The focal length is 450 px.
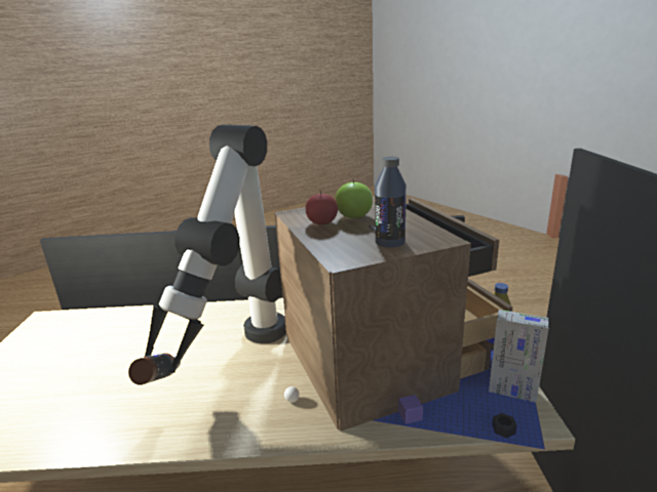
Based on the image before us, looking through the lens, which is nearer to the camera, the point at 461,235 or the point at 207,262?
the point at 207,262

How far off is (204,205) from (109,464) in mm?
515

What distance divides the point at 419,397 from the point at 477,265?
0.964 ft

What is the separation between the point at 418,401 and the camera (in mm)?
891

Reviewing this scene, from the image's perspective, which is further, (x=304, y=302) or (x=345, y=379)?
(x=304, y=302)

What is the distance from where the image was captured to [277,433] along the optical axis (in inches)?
34.71

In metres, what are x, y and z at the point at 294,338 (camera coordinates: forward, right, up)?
(1.101, -0.084, -0.227)

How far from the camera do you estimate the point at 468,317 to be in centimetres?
105.0

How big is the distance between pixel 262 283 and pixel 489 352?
1.778 feet

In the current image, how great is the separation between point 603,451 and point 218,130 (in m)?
1.255

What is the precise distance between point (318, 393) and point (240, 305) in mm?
470

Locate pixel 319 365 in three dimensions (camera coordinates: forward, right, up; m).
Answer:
(0.917, -0.018, -0.243)

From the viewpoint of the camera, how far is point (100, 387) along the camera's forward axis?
40.61 inches

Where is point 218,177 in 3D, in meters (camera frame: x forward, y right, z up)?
(0.933, -0.228, 0.141)

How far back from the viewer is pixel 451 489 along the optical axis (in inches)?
58.72

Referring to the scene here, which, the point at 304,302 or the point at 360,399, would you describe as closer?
the point at 360,399

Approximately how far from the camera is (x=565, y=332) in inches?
52.58

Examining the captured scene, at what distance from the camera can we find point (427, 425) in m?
0.879

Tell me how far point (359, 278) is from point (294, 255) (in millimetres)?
224

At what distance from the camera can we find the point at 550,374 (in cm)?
143.7

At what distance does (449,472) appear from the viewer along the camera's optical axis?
155.4cm
